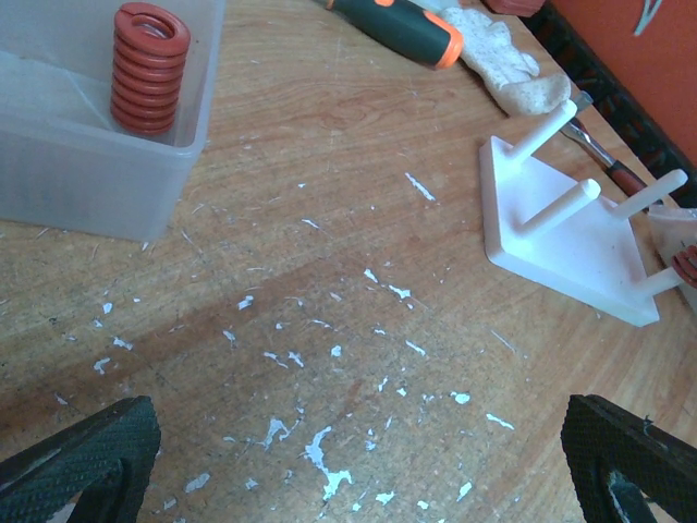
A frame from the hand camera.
camera distance difference pixel (x=542, y=125) vs pixel (x=158, y=26) = 4.9 in
pixel (x=289, y=240) z distance from camera = 8.9 in
pixel (x=20, y=240) range from camera = 6.6 in
camera-nearest of pixel (x=62, y=34) and pixel (x=60, y=155) = Pixel (x=60, y=155)
pixel (x=273, y=217) depth from viewpoint = 9.0 in
point-to-point distance pixel (x=273, y=217)–pixel (x=289, y=240) = 0.6 in
pixel (x=158, y=26) ↔ pixel (x=542, y=125) distance = 10.0 in
